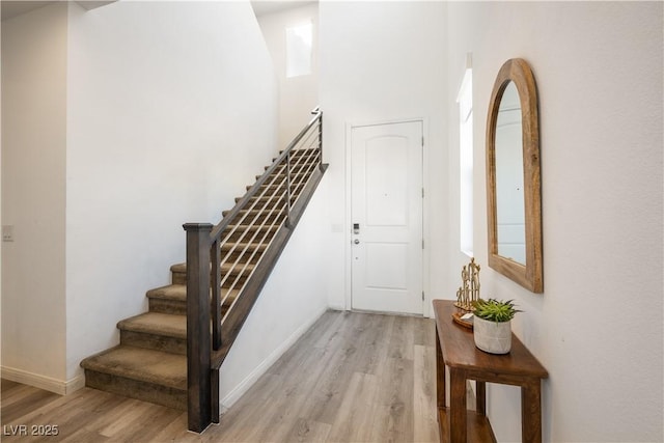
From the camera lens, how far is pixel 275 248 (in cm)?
235

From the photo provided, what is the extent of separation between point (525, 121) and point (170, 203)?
2.76 m

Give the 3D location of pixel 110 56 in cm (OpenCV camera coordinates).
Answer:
(-164, -122, 219)

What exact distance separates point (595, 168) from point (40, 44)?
3060mm

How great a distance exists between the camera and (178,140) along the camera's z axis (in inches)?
111

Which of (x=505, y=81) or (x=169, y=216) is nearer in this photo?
(x=505, y=81)

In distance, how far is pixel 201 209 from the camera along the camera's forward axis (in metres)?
3.11

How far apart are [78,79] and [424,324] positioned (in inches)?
143

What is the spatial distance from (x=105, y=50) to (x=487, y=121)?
2.63 metres

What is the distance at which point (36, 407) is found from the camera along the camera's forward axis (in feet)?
5.89

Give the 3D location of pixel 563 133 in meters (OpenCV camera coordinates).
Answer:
(0.64, -0.24, 0.81)

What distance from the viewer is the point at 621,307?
58 cm

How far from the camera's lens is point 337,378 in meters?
2.12

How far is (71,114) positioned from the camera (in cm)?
194

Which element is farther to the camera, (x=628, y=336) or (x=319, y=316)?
(x=319, y=316)

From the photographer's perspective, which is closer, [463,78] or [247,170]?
[463,78]

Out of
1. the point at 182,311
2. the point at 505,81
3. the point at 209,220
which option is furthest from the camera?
the point at 209,220

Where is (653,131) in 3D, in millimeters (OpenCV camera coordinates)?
(551, -155, 507)

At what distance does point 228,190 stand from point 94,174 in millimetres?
1546

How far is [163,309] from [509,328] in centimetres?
249

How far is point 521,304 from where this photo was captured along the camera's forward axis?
1.12 m

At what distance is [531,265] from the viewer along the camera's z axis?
97 centimetres

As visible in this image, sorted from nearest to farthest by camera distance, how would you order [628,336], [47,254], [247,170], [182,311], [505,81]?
1. [628,336]
2. [505,81]
3. [47,254]
4. [182,311]
5. [247,170]
